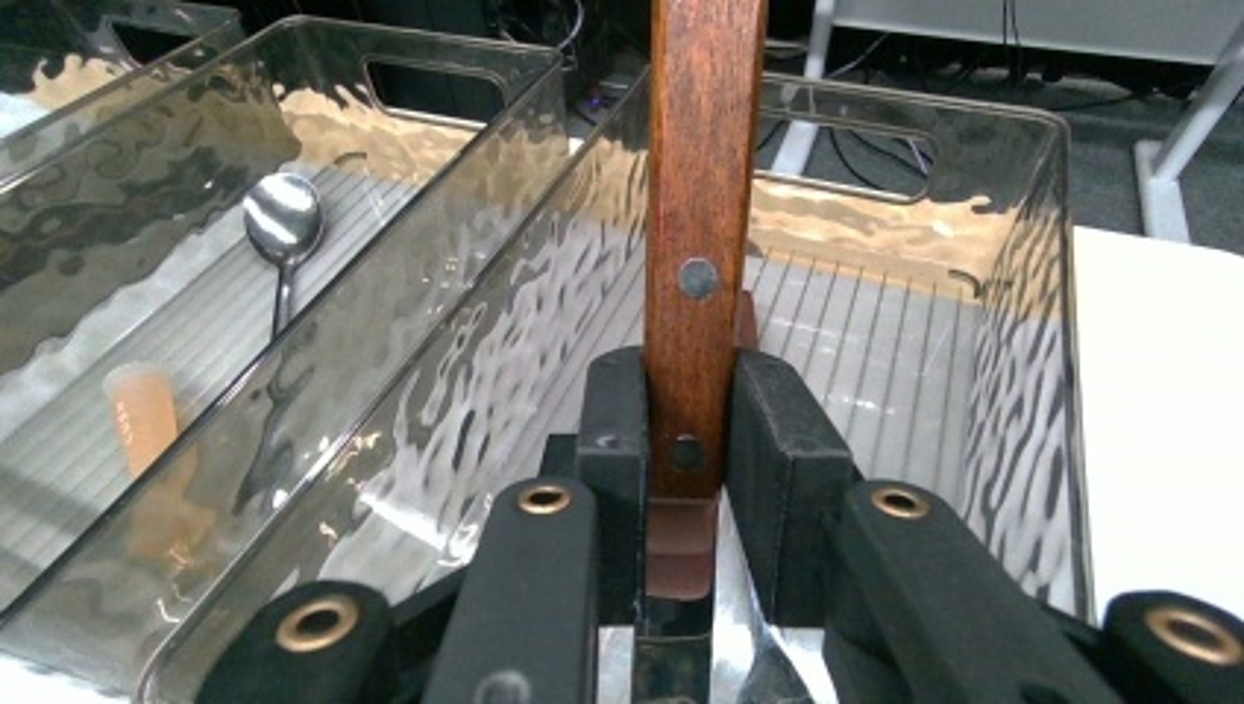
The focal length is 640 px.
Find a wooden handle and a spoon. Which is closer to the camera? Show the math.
Wooden handle: at (705, 30), depth ≈ 7.7 cm
Spoon: at (283, 215), depth ≈ 29.7 cm
Comparison: 7.7 < 29.7
Answer: wooden handle
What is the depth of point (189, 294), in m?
0.292
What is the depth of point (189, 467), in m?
0.150
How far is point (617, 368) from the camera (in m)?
0.091
